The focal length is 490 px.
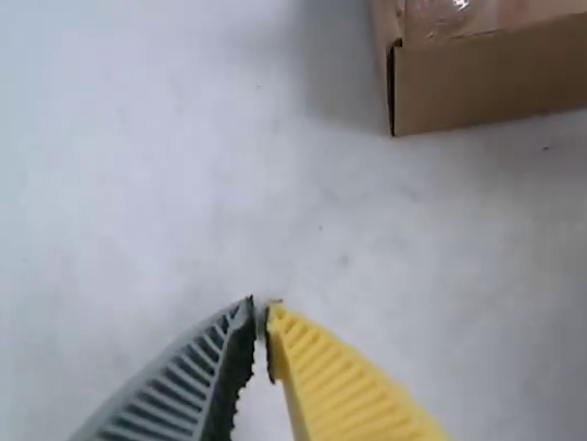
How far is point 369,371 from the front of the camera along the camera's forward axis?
0.101 meters

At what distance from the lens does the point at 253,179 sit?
21.3 cm

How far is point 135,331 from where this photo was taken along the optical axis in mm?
189

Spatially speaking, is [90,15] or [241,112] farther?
[90,15]

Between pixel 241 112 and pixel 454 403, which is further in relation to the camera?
pixel 241 112

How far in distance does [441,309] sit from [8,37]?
28.9cm

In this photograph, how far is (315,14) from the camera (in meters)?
0.254

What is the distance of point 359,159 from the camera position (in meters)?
0.208

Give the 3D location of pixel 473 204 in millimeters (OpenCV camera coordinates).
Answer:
(69, -6, 189)

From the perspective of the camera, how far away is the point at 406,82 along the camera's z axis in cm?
18.0

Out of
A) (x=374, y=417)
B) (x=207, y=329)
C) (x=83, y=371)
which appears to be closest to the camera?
(x=374, y=417)

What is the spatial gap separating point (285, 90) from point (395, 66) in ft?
0.241

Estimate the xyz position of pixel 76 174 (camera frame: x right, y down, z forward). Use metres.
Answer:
(-0.103, -0.022, 0.233)

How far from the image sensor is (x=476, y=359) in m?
0.163

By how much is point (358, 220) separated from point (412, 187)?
2.6cm

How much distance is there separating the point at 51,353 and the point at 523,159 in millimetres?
199

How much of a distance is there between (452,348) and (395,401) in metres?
0.082

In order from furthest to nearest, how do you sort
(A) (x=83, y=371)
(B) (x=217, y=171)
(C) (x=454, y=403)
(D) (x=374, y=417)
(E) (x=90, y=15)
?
(E) (x=90, y=15) > (B) (x=217, y=171) > (A) (x=83, y=371) > (C) (x=454, y=403) > (D) (x=374, y=417)

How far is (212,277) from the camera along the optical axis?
0.194 meters

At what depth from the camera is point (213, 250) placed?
20.0 cm

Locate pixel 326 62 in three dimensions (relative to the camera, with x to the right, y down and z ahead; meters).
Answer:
(0.016, -0.076, 0.238)

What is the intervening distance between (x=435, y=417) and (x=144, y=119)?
185 millimetres

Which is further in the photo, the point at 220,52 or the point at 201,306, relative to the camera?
the point at 220,52
